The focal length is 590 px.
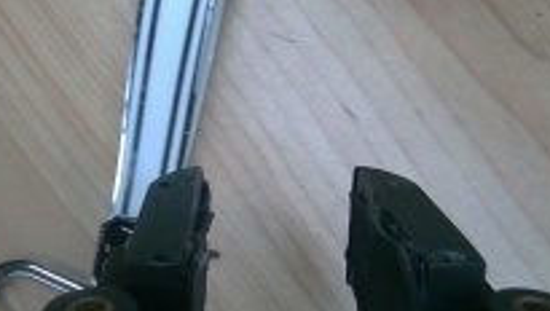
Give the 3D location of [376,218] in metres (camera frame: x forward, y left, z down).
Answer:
(0.086, -0.015, 0.009)

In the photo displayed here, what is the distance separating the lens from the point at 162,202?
91 mm

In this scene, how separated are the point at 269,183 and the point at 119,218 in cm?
3.7

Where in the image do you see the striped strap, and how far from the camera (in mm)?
[175, 36], 130 mm

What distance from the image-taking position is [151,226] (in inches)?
3.28

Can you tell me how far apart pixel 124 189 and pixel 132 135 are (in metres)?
0.01

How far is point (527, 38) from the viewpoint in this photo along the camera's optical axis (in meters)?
0.15

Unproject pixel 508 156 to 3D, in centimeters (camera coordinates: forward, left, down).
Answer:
(14.7, -5.7, 0.1)

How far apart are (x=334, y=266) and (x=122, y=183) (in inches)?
2.11

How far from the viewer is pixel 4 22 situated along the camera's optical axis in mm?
149

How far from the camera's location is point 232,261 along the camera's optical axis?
13.9 cm

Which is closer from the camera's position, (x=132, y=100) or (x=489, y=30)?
(x=132, y=100)

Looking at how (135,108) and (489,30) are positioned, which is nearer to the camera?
(135,108)

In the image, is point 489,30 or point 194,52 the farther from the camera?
point 489,30

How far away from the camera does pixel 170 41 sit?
130 mm

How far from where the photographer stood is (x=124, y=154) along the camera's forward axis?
132 millimetres

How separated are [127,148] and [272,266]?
44 millimetres

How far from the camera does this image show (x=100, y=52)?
14.9cm
